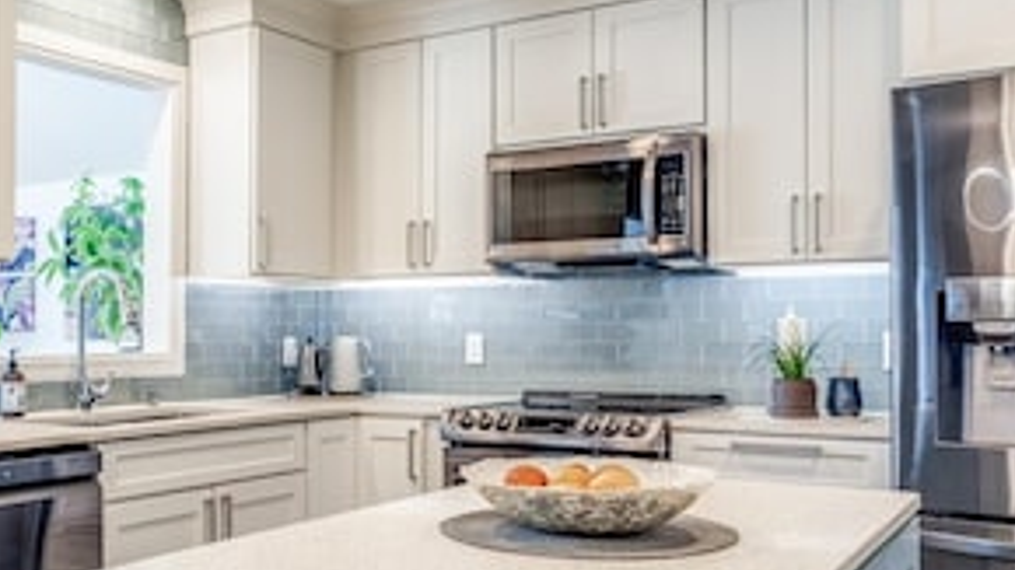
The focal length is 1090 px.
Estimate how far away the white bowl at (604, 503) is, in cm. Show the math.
Edge pixels: (466, 480), (712, 480)
Physical span ≈ 33.4 cm
Span in pixels = 712 − 466 = 246 px
Depth = focal length × physical span / span in pixels = 1090 × 33.4 / 246 = 148.0 cm
